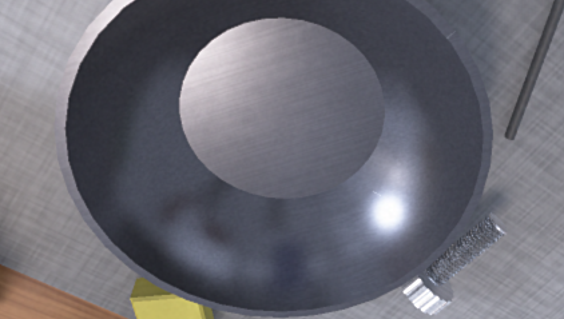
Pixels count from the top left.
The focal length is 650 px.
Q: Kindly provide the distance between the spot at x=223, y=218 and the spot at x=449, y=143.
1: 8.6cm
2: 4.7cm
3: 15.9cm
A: 1
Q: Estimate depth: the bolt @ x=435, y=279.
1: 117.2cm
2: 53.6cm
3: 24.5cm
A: 3
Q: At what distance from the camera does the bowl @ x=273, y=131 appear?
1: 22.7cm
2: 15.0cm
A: 1
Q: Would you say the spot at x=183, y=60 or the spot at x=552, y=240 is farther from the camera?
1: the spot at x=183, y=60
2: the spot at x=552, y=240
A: 2
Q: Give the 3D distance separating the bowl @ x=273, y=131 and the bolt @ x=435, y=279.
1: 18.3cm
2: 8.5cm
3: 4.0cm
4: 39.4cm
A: 2
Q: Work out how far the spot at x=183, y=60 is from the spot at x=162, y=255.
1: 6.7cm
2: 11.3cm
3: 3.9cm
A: 1
